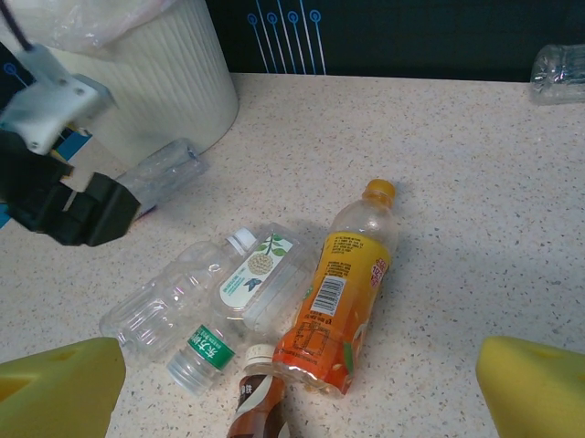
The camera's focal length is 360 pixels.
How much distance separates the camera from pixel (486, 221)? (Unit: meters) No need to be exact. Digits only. 0.35
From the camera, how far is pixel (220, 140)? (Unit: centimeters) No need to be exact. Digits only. 53
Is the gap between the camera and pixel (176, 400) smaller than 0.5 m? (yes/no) Yes
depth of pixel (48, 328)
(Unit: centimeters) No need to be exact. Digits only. 40
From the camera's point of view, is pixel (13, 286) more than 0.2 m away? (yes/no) Yes
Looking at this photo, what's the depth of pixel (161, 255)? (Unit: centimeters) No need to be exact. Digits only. 43
